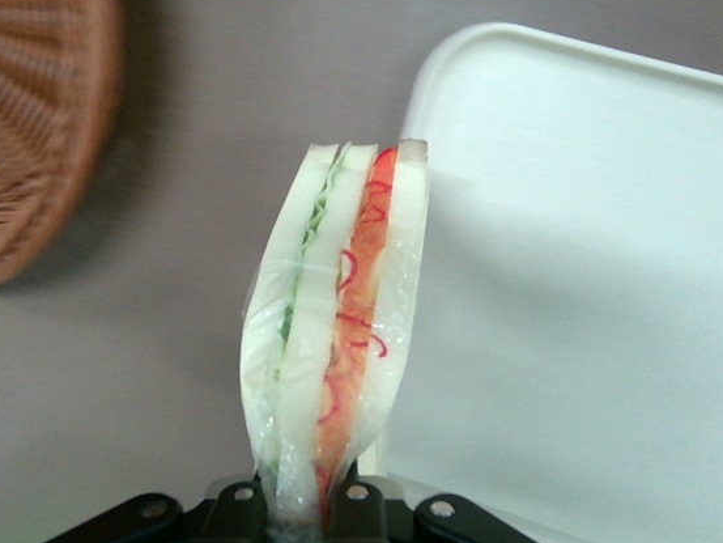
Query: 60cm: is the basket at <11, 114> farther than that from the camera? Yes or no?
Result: No.
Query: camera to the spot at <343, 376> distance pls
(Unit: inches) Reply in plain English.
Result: The depth of the spot at <343, 376> is 5.0in.
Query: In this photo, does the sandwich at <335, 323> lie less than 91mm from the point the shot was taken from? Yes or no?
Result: No.
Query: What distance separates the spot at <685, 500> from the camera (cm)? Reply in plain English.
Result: Seen from the camera, the spot at <685, 500> lies at a depth of 27.2cm.
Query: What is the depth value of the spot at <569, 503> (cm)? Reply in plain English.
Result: Relative to the camera, the spot at <569, 503> sits at a depth of 28.7cm.
